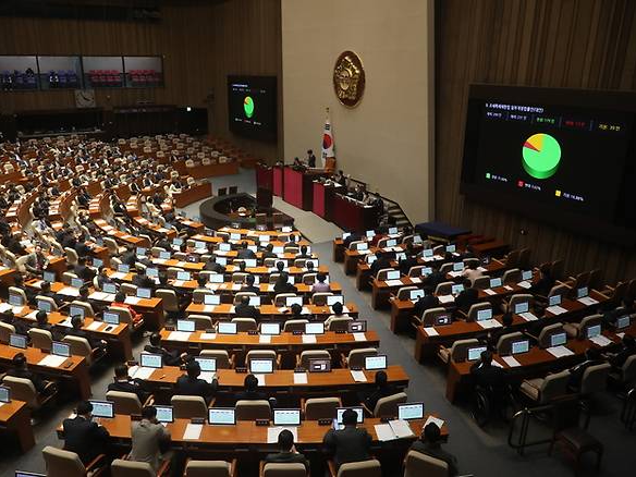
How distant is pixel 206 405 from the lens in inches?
280

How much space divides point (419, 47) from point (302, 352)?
1174cm

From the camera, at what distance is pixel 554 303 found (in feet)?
34.5

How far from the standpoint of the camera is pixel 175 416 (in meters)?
6.90

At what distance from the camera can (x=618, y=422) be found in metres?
7.95

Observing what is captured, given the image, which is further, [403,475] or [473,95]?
[473,95]

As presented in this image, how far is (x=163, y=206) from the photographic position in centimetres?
1905

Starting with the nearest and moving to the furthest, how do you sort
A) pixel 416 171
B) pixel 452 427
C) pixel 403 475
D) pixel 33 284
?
pixel 403 475
pixel 452 427
pixel 33 284
pixel 416 171

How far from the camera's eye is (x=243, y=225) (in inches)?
724

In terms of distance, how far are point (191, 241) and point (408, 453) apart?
10.4 m

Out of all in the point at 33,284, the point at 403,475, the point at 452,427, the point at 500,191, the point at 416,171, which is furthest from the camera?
the point at 416,171

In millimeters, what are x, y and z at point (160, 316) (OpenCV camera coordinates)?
(-3319, 1642, 10787)

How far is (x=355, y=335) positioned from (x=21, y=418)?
5.36 metres

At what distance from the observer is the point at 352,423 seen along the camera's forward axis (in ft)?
20.6

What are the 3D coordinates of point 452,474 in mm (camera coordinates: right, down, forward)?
(1515, 2659, 5861)

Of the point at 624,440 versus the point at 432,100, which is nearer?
the point at 624,440

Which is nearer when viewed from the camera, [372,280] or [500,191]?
[372,280]

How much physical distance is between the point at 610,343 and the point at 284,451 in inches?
241

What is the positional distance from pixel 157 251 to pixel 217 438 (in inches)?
325

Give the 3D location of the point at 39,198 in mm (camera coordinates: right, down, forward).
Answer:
(-9904, -1415, 18092)

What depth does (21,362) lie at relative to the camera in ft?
25.3

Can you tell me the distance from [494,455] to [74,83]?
107 feet

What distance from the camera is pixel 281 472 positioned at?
564 centimetres
